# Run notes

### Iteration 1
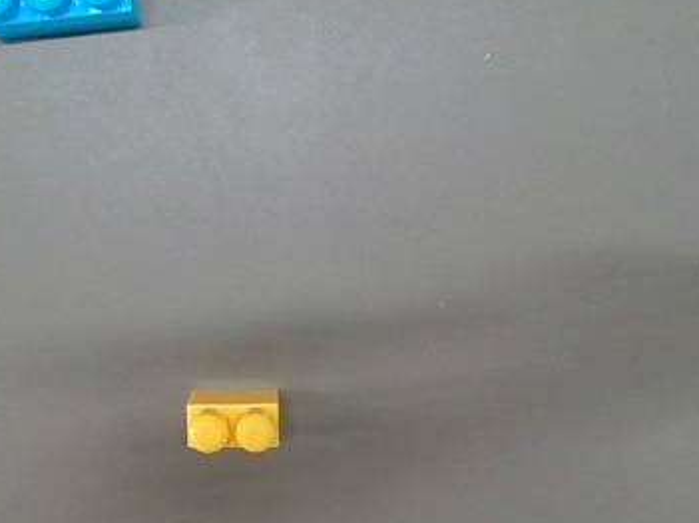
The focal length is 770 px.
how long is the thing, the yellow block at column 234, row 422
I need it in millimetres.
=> ~59 mm.

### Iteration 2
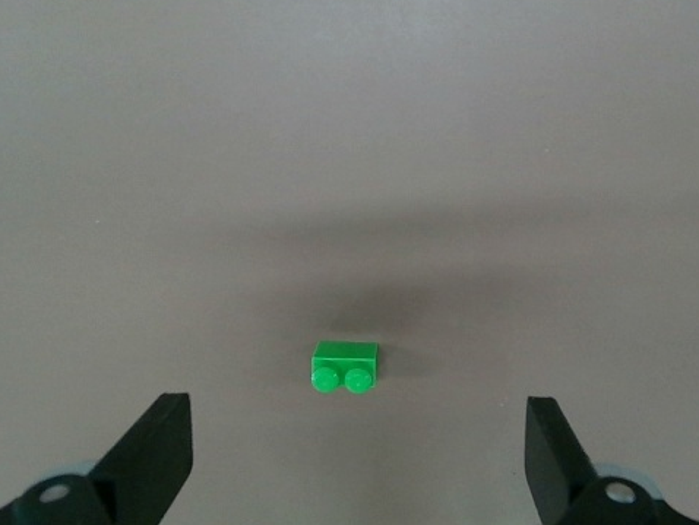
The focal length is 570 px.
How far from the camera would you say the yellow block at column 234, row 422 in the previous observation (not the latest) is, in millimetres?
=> ~517 mm.
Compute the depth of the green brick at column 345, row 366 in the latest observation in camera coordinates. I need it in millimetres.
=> ~552 mm.
